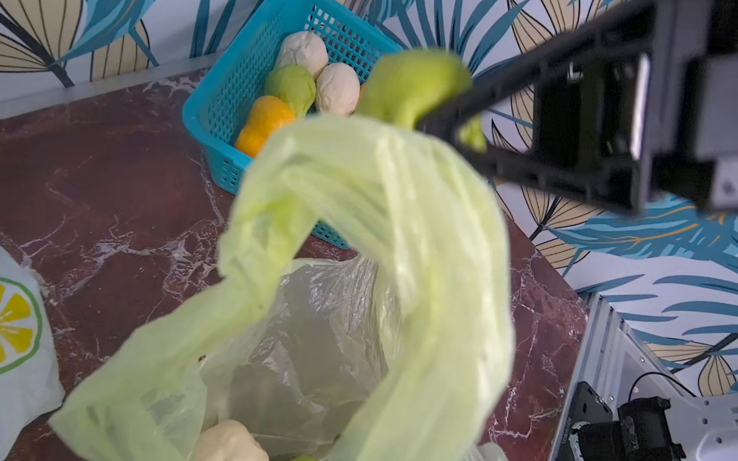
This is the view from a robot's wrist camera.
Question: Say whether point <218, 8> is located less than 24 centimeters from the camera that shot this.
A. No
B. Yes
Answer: A. No

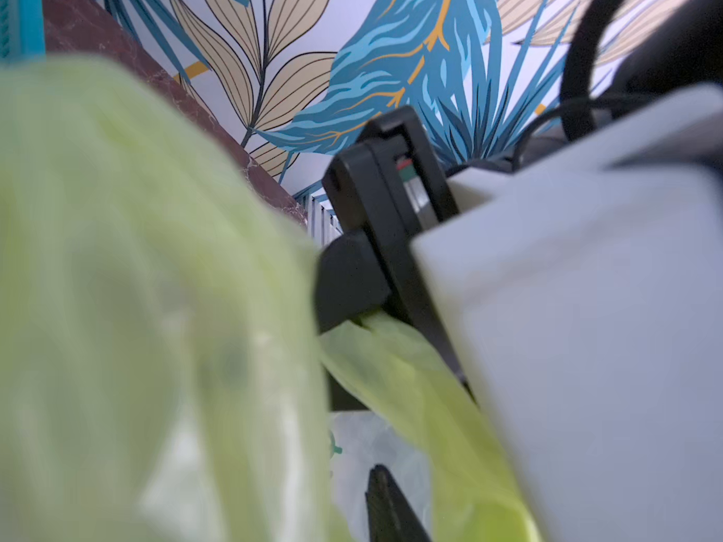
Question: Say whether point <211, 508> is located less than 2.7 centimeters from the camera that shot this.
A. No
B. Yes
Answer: A. No

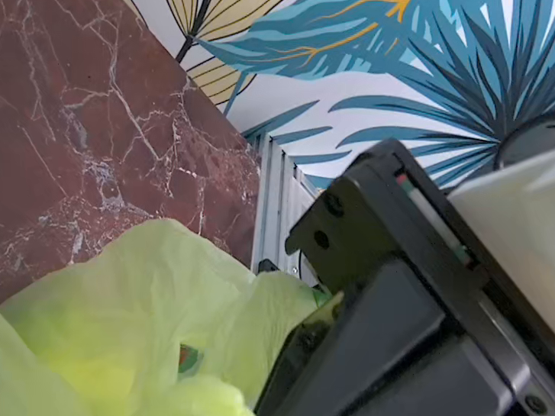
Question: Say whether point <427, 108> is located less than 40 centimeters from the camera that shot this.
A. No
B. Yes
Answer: A. No

